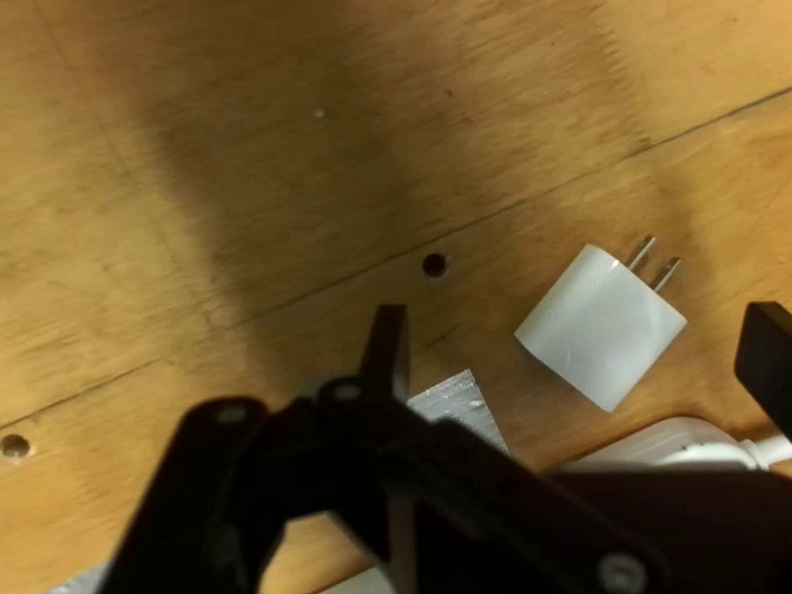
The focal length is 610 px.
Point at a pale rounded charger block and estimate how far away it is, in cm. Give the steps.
Location: (601, 327)
Opposite edges: (551, 287), (648, 368)
Span in pixels = √((648 − 551)² + (368 − 287)²) = 126 px
True span ≈ 4.9 cm
Depth = focal length × true span / span in pixels = 610 × 4.9 / 126 = 23.7 cm
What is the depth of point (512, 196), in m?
0.22
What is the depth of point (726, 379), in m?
0.24
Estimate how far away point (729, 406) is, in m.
0.25
